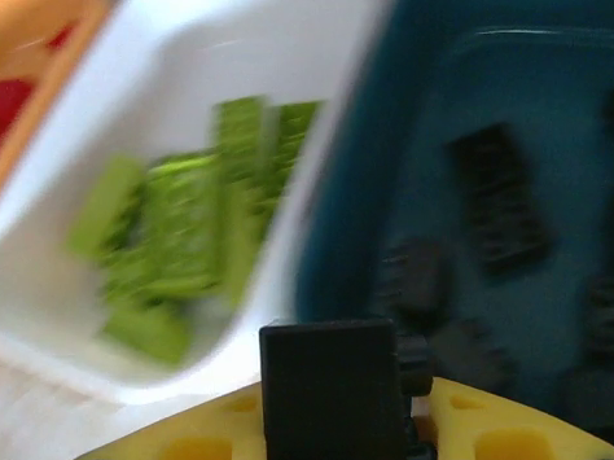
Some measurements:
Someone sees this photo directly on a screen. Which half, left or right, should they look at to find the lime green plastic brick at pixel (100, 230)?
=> left
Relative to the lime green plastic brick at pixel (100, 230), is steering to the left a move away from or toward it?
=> toward
